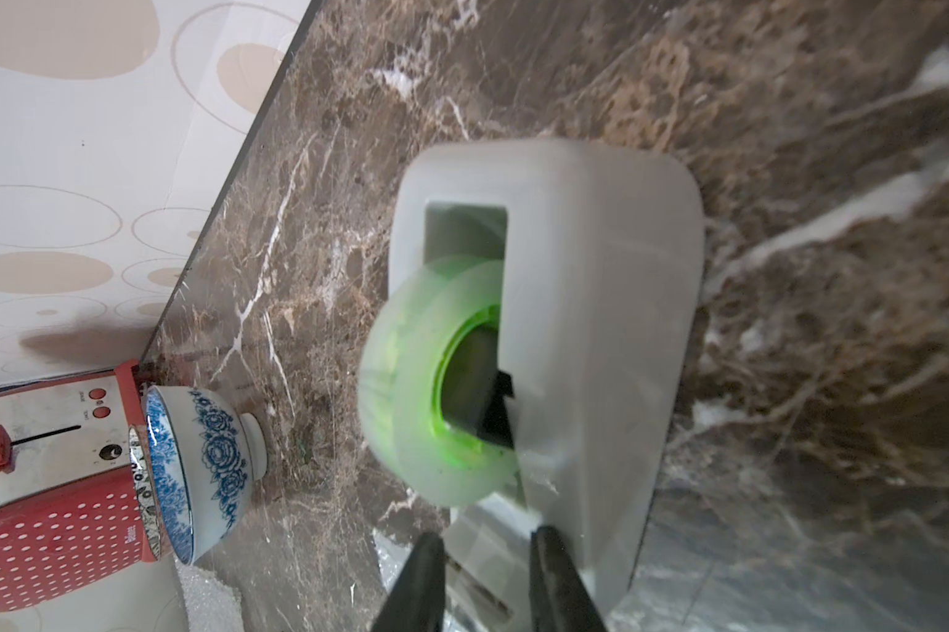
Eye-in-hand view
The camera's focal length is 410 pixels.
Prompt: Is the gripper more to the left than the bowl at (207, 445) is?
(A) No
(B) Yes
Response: A

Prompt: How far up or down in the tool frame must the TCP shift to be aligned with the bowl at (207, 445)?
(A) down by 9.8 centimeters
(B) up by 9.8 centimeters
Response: A

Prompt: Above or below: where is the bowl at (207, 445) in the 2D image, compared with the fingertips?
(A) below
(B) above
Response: B

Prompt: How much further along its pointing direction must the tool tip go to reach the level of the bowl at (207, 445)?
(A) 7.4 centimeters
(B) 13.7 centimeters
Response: B

